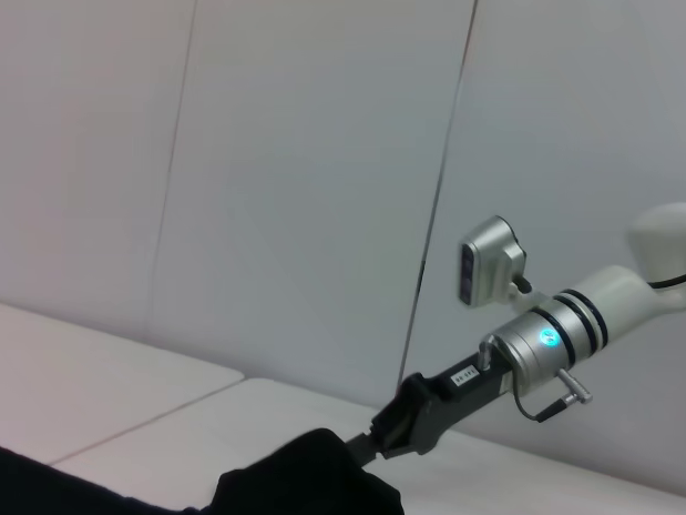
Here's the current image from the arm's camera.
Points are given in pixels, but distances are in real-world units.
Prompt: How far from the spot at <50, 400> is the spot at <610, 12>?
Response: Around 73.4 cm

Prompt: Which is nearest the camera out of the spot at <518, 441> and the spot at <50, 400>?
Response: The spot at <50, 400>

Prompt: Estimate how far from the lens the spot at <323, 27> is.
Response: Around 86.9 cm

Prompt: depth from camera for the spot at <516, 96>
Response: Around 80.5 cm

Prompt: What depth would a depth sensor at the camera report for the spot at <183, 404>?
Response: Around 74.0 cm

